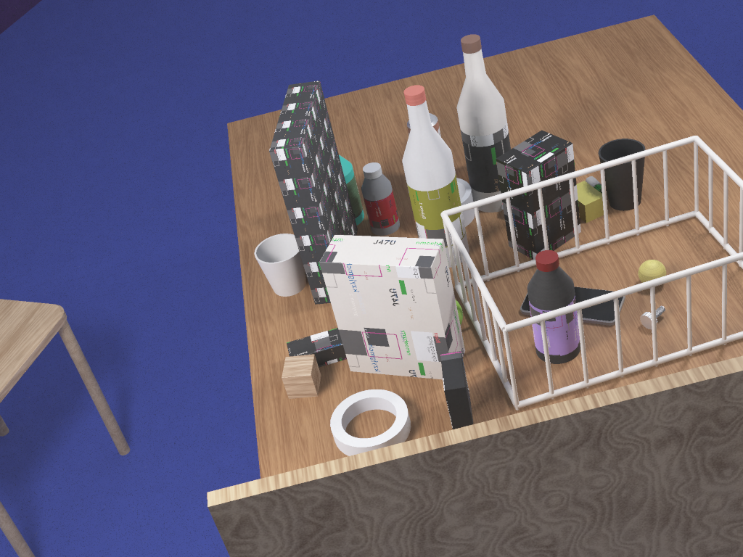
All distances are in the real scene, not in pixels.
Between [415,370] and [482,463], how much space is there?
407 millimetres

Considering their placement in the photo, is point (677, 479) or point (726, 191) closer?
point (677, 479)

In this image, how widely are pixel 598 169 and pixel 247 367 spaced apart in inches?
57.48

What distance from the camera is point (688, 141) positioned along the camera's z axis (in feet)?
5.21

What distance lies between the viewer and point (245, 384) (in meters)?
2.77

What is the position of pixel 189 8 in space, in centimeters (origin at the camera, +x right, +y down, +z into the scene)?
(-81.9, -121.8, 482.8)

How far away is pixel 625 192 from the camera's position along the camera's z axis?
1.70m

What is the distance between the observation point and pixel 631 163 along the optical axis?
166.1 centimetres

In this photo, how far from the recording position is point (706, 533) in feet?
4.07

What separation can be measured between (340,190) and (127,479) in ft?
3.91

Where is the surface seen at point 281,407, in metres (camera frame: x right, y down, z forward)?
(-0.128, 0.184, 1.528)

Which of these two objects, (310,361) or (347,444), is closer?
(347,444)

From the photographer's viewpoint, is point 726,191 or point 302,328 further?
point 302,328

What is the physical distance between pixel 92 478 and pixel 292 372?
1.28 metres

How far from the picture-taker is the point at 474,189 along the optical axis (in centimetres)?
178.5

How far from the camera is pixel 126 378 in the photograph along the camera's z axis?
288.1cm

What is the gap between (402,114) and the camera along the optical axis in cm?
211.1

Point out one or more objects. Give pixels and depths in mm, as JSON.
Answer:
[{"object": "box", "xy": [311, 179], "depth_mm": 1545}]
